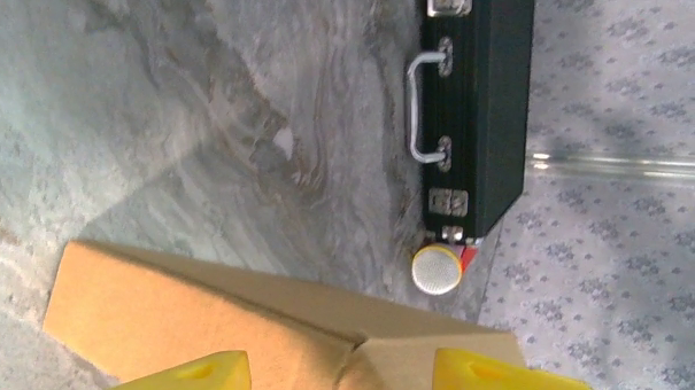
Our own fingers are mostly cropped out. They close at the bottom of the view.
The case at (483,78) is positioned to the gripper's right.
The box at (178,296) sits 3 in from the gripper's fingertips.
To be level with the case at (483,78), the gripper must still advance 14 in.
